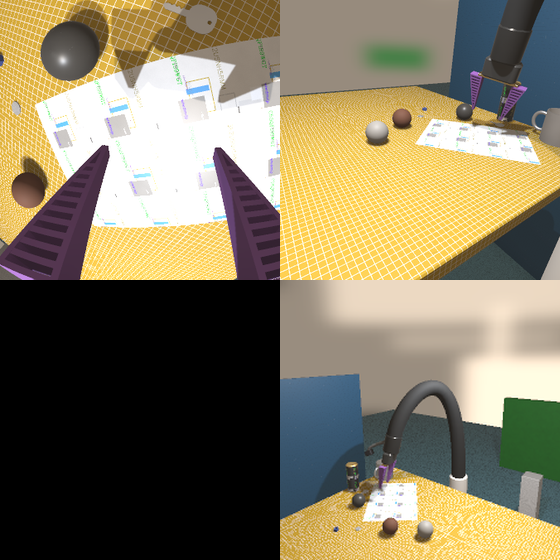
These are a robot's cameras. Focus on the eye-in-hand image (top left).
> Which one is closer to the fingertips here, the key or the sheet of paper?
(A) the sheet of paper
(B) the key
A
> How far is the ball at (70, 50) in front of your fingers, counting only the gripper's forward direction?
(A) 7.1 centimeters
(B) 3.4 centimeters
B
> For the ball at (70, 50), what's the left/right correction for the gripper?
(A) 7.2 centimeters right
(B) 7.2 centimeters left
B
> so is the coin left of the tool tip or what
(A) No
(B) Yes
B
